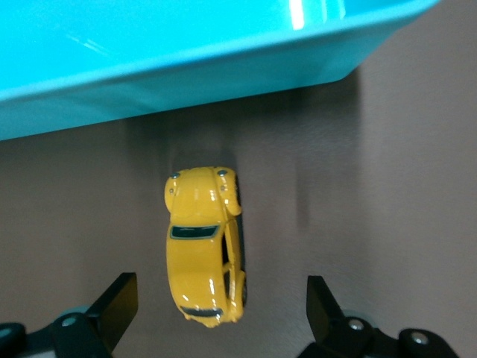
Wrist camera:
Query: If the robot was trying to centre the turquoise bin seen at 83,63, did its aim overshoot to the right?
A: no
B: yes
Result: B
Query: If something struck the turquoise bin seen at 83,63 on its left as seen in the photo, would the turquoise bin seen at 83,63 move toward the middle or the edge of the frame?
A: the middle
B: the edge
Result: A
